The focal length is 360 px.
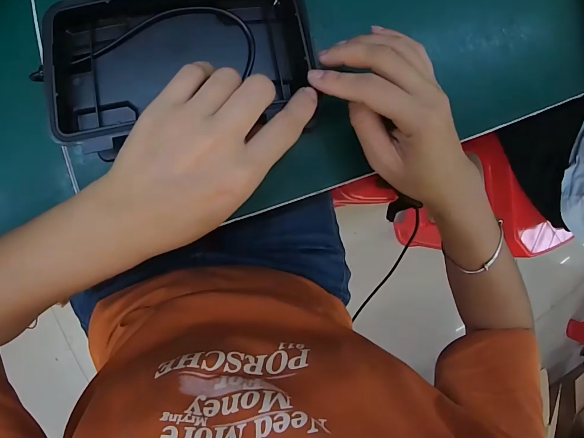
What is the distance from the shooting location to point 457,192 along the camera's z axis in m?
0.240

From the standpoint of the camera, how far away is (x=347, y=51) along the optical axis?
0.706 feet

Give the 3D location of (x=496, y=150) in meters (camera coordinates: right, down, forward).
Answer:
(0.429, -0.130, 0.656)

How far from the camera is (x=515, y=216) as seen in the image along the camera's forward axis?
2.137 ft

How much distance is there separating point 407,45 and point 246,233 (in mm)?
306

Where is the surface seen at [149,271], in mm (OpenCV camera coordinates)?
(-175, 67, 422)

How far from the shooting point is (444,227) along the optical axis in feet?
0.900

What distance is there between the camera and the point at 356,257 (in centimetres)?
110.9

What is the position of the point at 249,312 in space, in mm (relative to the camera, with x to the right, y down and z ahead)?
(-37, 87, 327)

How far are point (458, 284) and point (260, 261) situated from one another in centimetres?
24.9

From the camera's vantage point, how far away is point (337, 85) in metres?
0.214

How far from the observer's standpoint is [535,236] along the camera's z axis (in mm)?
683

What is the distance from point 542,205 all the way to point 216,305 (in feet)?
2.049

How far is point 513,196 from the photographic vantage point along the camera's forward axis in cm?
64.1

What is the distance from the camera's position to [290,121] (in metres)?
0.203
